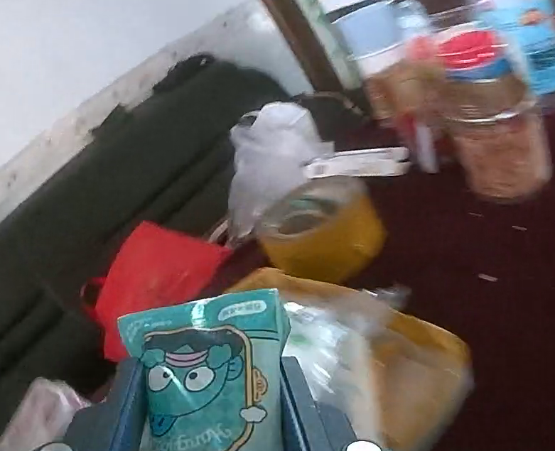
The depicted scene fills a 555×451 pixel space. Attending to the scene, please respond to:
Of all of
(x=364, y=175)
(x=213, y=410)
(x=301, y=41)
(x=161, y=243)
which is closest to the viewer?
(x=213, y=410)

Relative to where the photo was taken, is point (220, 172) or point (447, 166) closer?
point (447, 166)

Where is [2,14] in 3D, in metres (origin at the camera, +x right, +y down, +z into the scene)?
(-0.858, -0.717, 1.098)

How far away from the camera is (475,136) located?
12.87 inches

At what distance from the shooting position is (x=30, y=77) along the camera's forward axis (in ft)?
3.937

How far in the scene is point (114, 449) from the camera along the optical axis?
0.073 metres

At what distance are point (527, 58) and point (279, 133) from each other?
77.6cm

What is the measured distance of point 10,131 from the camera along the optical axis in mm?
1184

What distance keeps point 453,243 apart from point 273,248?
15.7 cm

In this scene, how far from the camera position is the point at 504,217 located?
1.089ft

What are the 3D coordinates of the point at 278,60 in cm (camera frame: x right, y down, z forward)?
(2.3, -70.8, 179.3)

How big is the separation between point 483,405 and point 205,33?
163.8 cm

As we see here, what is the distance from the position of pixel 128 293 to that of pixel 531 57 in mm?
851

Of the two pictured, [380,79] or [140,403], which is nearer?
[140,403]

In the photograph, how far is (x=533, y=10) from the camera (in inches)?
14.20

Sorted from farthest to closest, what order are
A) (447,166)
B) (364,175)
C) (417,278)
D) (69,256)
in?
(69,256), (364,175), (447,166), (417,278)

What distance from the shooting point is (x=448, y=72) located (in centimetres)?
31.9

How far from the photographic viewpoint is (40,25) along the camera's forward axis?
118.7 cm

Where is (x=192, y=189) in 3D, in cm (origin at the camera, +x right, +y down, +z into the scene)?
(-25.3, -10.7, 129.0)

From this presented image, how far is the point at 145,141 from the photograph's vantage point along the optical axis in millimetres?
1275

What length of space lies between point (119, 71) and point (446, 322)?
1425mm

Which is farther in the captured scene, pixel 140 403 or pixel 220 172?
pixel 220 172

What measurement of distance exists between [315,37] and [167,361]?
1.741m
